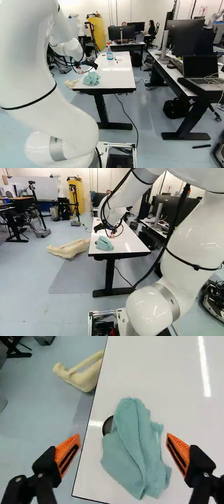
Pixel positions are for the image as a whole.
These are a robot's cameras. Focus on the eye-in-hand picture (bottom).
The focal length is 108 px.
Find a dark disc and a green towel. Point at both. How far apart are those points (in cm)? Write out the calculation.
Dark disc: at (107, 426), depth: about 31.6 cm
Green towel: at (133, 446), depth: about 25.3 cm
Offset in the image plane: about 7.9 cm
Depth offset = 31.6 - 25.3 = 6.3 cm
Distance = sqrt(offset in the image plane^2 + depth offset^2) = sqrt(7.9^2 + 6.3^2) = 10.1 cm
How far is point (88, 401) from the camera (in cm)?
127.3
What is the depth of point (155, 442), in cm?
26.7
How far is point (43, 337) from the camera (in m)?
1.710
